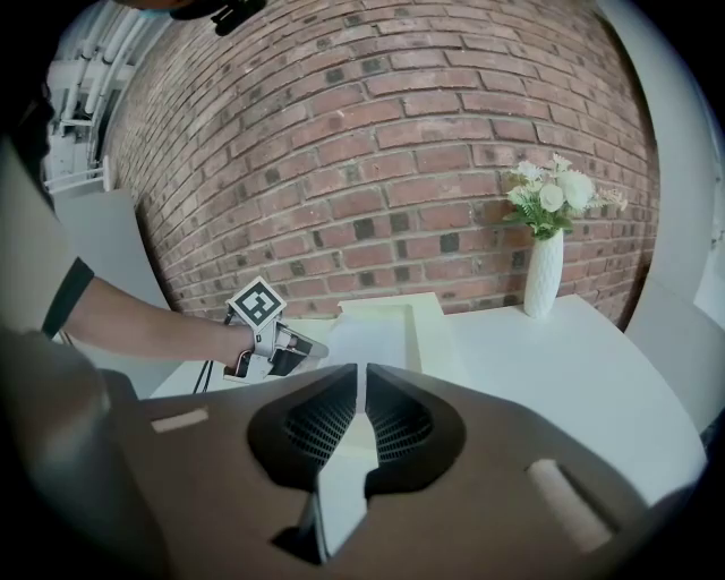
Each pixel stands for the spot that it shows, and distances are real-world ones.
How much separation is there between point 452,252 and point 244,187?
1.742ft

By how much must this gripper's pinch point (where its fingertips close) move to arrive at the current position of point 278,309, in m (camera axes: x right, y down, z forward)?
(-0.123, -0.013, 0.142)

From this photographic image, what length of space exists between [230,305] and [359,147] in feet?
1.19

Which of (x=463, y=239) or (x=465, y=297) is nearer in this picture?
(x=463, y=239)

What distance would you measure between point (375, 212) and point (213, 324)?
0.36 meters

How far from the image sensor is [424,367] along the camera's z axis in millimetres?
212

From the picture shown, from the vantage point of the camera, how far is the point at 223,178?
34.4cm

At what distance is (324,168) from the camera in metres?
0.31

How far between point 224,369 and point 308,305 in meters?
0.28

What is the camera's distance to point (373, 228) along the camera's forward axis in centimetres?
35.6

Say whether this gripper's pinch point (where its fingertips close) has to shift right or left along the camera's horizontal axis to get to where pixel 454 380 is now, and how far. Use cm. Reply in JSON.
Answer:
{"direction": "right", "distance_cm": 12.6}

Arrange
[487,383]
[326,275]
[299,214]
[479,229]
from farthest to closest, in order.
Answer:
[326,275]
[299,214]
[479,229]
[487,383]

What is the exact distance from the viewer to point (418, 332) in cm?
28.1

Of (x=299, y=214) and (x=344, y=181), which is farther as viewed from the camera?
(x=299, y=214)

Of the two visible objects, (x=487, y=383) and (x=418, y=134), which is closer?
(x=487, y=383)

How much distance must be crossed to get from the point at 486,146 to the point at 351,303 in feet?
1.54

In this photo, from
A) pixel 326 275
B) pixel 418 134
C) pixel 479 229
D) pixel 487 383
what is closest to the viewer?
pixel 487 383

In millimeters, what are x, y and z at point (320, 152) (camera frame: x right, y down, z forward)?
(-87, -275, 300)

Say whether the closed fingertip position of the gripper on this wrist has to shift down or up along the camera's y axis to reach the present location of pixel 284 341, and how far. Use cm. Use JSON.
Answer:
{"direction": "down", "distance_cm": 4.3}

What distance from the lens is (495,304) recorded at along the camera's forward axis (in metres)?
0.38

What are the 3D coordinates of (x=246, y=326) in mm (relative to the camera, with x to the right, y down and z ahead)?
(-176, 65, 227)

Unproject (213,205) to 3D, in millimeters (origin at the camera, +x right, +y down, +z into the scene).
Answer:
(-438, -231, 383)

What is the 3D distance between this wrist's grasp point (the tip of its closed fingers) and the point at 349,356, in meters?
0.26

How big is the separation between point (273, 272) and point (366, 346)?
1.046ft

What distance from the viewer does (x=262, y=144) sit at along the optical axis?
300mm

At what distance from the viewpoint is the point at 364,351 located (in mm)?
350

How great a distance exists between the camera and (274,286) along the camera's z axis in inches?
18.36
